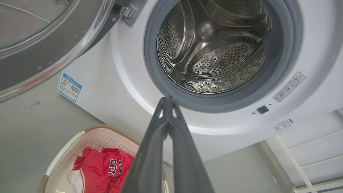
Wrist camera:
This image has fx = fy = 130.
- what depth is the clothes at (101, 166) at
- 382 millimeters
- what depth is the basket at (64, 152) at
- 294 millimeters
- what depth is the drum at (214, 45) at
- 654 millimeters
